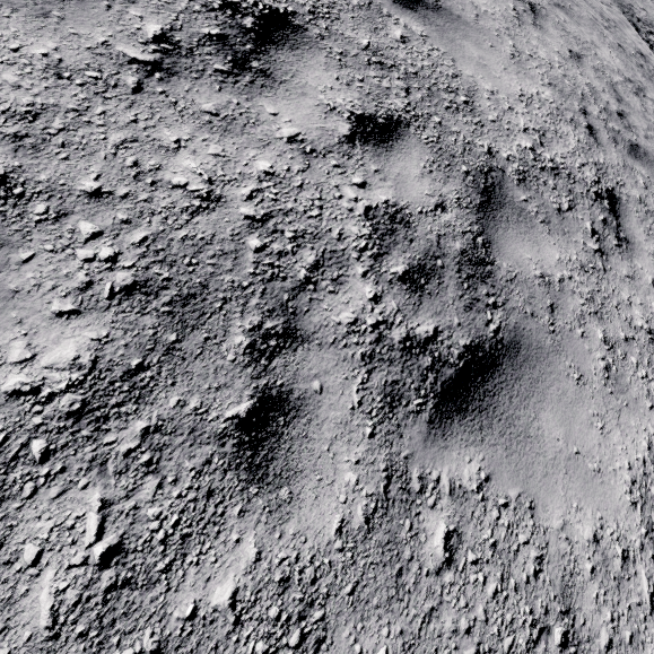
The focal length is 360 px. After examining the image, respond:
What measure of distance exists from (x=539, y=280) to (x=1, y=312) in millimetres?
3395

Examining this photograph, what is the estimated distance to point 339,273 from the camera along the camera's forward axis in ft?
6.88

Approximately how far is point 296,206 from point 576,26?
352 inches

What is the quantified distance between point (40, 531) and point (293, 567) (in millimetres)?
910

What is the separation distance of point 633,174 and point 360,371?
5519 mm

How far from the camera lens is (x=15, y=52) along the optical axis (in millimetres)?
1744

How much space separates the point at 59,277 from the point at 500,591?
255 cm

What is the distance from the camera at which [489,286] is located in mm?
2653

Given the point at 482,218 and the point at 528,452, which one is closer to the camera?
the point at 528,452

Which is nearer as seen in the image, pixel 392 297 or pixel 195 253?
pixel 195 253

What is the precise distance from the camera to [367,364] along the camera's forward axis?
1.97 meters

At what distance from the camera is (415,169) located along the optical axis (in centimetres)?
274

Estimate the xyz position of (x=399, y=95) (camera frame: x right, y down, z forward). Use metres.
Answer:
(0.61, -1.95, 2.99)

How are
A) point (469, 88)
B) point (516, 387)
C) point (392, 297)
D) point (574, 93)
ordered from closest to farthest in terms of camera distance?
point (392, 297) → point (516, 387) → point (469, 88) → point (574, 93)

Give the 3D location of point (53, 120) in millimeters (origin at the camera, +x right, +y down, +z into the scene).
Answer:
(-1293, -981, 1709)

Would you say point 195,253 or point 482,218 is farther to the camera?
point 482,218

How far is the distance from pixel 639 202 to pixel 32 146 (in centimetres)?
616

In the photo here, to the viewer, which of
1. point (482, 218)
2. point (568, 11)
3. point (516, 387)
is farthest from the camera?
point (568, 11)

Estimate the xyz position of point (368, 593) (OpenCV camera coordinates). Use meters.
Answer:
(0.18, 1.15, 1.59)

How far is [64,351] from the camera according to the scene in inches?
56.0

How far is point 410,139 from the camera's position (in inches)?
112

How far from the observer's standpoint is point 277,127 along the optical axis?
2.27m

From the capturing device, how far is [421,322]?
224 centimetres
